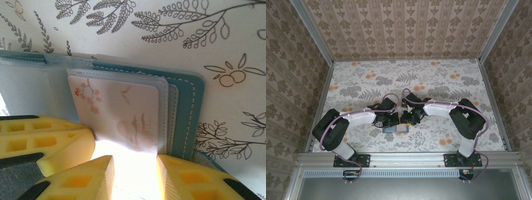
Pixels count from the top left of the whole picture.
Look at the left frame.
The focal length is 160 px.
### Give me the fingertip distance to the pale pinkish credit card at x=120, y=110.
The pale pinkish credit card at x=120, y=110 is 1.2 in away.

